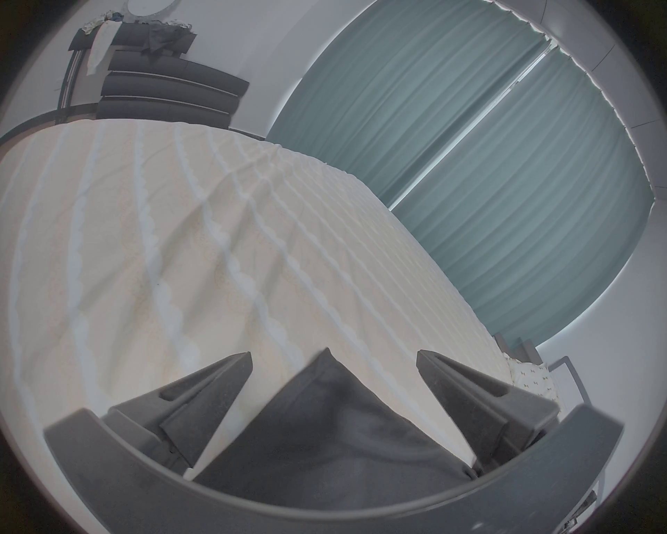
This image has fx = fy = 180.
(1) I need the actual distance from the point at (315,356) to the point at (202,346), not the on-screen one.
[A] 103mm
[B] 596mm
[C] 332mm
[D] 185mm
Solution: A
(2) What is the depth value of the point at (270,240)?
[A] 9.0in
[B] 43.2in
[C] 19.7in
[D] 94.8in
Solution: A
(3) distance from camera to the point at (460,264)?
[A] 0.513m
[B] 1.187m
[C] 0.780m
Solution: B
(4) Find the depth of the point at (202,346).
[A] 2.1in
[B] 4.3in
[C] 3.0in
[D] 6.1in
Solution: B
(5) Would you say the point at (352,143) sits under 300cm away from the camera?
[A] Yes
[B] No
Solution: A
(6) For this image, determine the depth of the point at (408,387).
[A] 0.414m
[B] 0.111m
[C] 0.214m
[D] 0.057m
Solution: C
